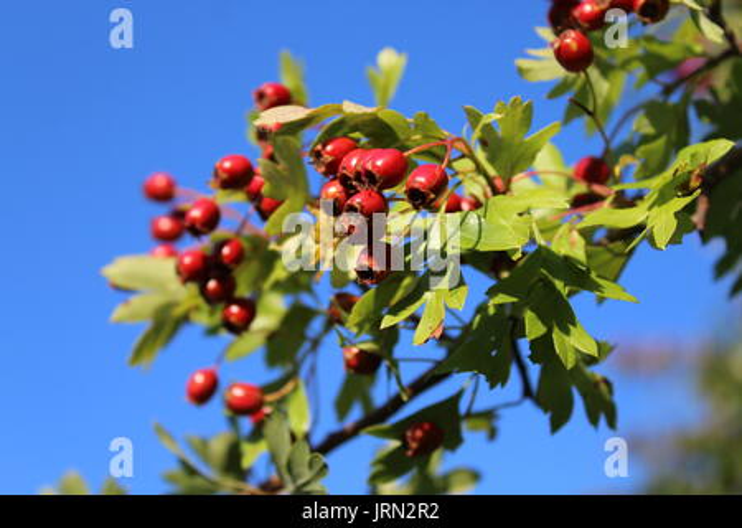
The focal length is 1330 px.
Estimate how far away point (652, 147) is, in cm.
33.2
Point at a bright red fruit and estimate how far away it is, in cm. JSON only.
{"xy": [332, 155], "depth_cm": 28.6}
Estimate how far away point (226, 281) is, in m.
0.343
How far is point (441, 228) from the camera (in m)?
0.277
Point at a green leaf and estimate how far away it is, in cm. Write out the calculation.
Position in the image: (431, 414)
Edge pixels: (365, 433), (459, 418)
Span in the image = sqrt((459 - 365)^2 + (433 - 418)^2) = 95 px
Actual span: about 2.4 cm
Distance from the camera = focal length * actual span / span in the image = 1330 * 2.4 / 95 = 33.6 cm
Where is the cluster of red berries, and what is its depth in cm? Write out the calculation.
Position in the image: (370, 185)
Edge pixels: (312, 162), (475, 208)
Span in the image = sqrt((475 - 312)^2 + (208 - 162)^2) = 169 px
Actual span: about 3.5 cm
Distance from the camera = focal length * actual span / span in the image = 1330 * 3.5 / 169 = 27.5 cm
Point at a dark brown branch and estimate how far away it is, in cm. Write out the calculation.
Position in the image: (381, 411)
Edge pixels: (315, 451), (449, 373)
Span in the image = sqrt((449 - 315)^2 + (451 - 373)^2) = 155 px
Actual span: about 3.9 cm
Distance from the camera = focal length * actual span / span in the image = 1330 * 3.9 / 155 = 33.5 cm
